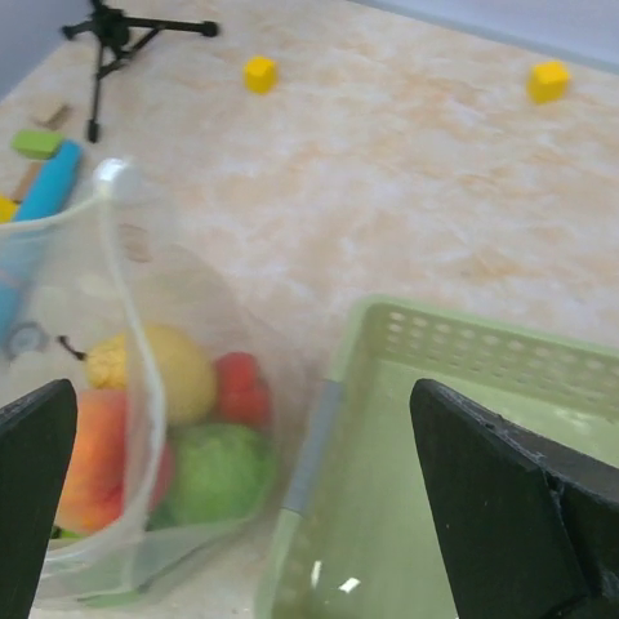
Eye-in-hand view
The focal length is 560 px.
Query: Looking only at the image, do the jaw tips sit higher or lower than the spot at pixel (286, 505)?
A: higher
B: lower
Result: A
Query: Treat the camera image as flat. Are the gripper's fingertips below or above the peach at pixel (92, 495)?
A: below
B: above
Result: B
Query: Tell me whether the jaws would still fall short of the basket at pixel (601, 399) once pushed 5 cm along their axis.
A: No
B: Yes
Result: B
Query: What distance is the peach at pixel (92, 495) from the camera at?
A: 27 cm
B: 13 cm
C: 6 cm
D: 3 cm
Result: A
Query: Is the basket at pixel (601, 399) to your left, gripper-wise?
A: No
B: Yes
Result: A
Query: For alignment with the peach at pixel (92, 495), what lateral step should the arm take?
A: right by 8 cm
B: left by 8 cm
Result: B
